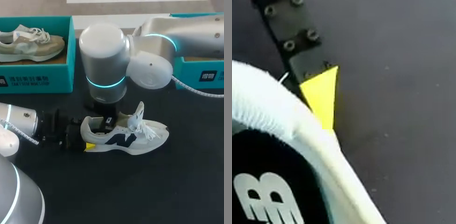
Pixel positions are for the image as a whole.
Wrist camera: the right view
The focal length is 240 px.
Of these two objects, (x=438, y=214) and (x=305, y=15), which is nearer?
(x=305, y=15)

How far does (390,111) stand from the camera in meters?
0.175

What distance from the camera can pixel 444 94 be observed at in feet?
0.608

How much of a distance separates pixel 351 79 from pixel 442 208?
11.9cm

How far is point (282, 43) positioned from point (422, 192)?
0.453 ft

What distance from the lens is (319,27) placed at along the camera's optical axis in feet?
0.601

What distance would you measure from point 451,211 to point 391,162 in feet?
0.214

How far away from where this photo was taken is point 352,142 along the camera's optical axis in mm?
167

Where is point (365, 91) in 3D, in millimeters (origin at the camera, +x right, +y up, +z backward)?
(15, 15, -176)

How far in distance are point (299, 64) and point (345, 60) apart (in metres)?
0.072

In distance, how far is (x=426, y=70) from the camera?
18.7 centimetres

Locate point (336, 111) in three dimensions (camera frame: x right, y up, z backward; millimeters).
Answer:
(-5, 0, -170)

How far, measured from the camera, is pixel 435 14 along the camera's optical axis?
0.664ft

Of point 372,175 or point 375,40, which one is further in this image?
point 375,40

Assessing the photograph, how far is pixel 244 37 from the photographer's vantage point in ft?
0.572

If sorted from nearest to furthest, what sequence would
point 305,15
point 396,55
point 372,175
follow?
point 305,15 → point 372,175 → point 396,55

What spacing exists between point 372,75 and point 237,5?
128mm

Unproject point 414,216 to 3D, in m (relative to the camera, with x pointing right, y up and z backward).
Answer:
(0.052, -0.075, -0.161)

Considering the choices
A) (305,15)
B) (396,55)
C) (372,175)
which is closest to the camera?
(305,15)

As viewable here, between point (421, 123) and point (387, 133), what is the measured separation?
2.9 cm

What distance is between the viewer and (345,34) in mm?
184

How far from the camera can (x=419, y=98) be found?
0.594 feet

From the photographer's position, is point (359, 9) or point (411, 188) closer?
point (411, 188)
